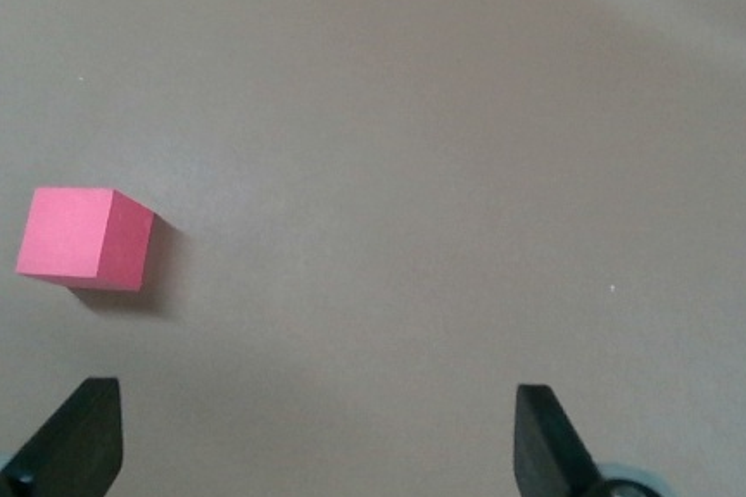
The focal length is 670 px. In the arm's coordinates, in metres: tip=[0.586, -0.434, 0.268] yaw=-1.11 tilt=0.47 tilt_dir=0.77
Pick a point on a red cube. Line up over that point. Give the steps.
Red cube: at (83, 240)
Where the gripper would land: (417, 418)
Error right in the image ≈ -0.204 m
Error up in the image ≈ 0.111 m
Image right, in the arm's axes = (cos(yaw), sin(yaw)) = (cos(-1.11), sin(-1.11)) = (0.445, -0.896)
Image up, in the arm's axes = (-sin(yaw), cos(yaw)) = (0.896, 0.445)
Move = error right × image right + error up × image up = -0.204 × (0.445, -0.896) + 0.111 × (0.896, 0.445) = (0.009, 0.232) m
Goal = tip + move = (0.586, -0.434) + (0.009, 0.232) = (0.595, -0.202) m
Distance to move = √(0.009² + 0.232²) = 0.232 m
Lined up to begin with (within 0.02 m)? 0.232 ≥ 0.02, so no
